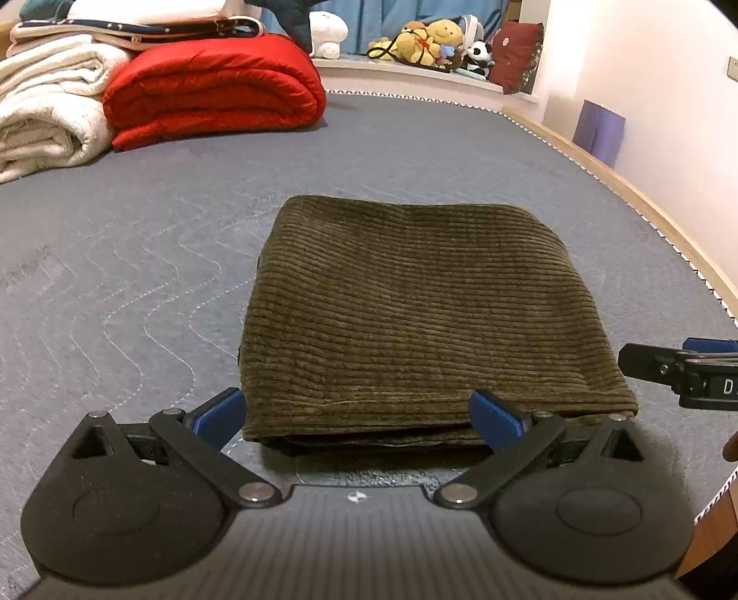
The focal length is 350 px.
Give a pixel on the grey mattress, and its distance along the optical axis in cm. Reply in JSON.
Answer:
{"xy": [137, 230], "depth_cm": 42.9}

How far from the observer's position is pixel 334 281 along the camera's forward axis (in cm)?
25.7

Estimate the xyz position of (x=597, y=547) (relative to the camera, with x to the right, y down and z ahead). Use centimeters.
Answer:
(3.8, 4.1, 3.6)

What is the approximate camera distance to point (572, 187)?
0.769m

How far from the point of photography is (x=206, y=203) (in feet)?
1.640

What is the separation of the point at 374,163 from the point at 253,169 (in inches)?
9.49

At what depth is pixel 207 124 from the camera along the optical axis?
2.415ft

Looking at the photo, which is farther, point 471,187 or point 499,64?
point 499,64

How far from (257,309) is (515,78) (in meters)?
1.590

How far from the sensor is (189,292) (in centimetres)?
33.9

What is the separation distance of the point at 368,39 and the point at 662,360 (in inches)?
80.69

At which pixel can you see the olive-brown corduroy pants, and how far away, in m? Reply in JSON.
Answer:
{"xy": [415, 314], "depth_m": 0.260}

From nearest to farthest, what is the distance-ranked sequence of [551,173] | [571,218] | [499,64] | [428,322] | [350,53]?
[428,322] < [571,218] < [551,173] < [499,64] < [350,53]

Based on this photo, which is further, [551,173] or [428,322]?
[551,173]

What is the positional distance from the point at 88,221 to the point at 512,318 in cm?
64.6

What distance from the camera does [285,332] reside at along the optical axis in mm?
215

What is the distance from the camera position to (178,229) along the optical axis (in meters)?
0.435

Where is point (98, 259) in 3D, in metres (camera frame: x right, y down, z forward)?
(-0.376, -0.057, 0.371)

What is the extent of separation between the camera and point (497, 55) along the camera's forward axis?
4.113 feet
